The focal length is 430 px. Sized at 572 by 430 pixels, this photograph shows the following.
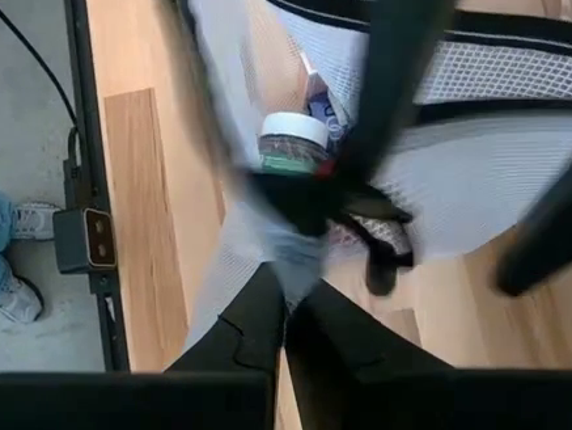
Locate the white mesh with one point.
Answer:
(284, 239)

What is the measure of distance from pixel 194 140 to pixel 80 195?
10.2 centimetres

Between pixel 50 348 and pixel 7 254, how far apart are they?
30.6 cm

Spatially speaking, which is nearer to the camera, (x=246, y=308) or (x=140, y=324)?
(x=246, y=308)

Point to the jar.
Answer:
(293, 139)

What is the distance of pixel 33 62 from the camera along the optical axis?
125.3cm

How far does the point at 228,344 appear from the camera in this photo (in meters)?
0.064

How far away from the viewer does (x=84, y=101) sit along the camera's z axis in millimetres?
355

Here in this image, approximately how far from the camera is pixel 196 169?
349mm

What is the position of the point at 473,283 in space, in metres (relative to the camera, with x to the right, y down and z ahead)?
(0.143, 0.053, 0.341)

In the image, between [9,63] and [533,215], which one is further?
[9,63]

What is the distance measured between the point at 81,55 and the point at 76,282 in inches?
38.21

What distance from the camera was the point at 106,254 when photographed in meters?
0.313

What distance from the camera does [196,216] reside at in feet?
1.127

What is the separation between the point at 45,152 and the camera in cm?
121.4

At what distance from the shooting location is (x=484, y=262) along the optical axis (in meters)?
0.343

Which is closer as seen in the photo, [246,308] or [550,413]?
[550,413]

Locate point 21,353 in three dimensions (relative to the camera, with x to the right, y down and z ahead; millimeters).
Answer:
(-757, 396, 1141)

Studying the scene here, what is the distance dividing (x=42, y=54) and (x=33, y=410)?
1.524m
